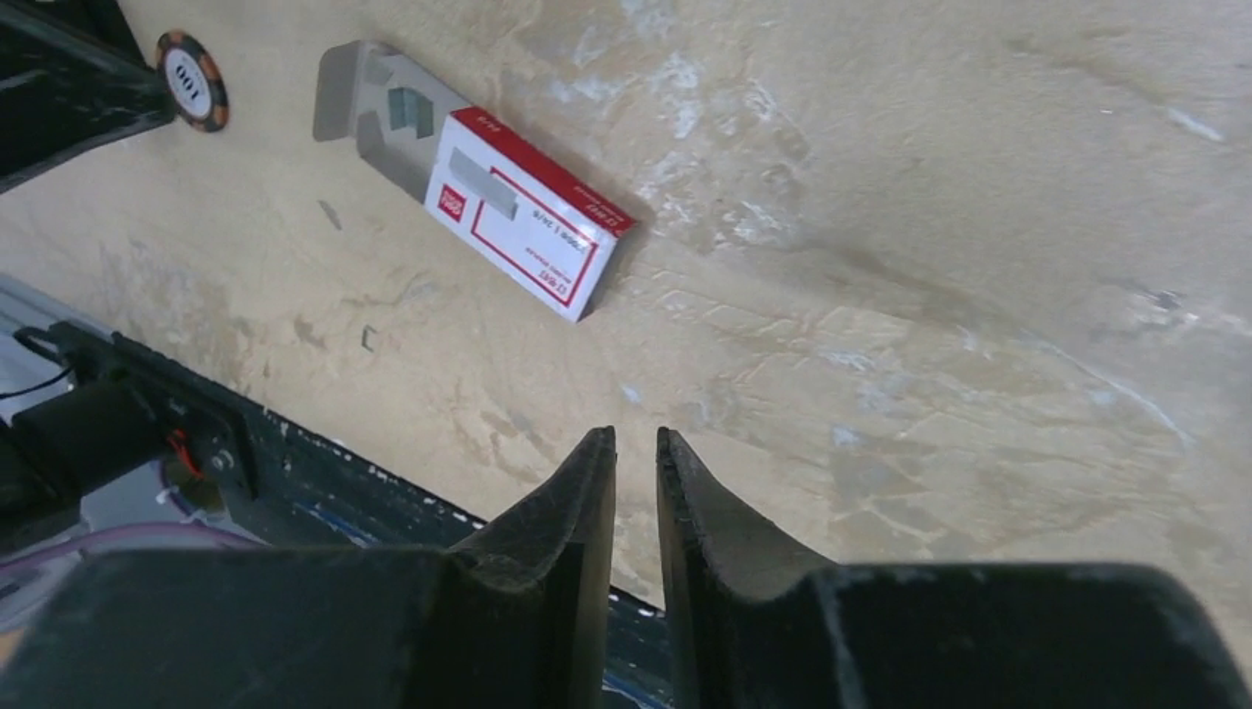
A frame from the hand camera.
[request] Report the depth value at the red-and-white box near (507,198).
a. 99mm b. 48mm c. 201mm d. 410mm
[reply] c
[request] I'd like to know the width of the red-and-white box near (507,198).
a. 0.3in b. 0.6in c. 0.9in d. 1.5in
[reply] d
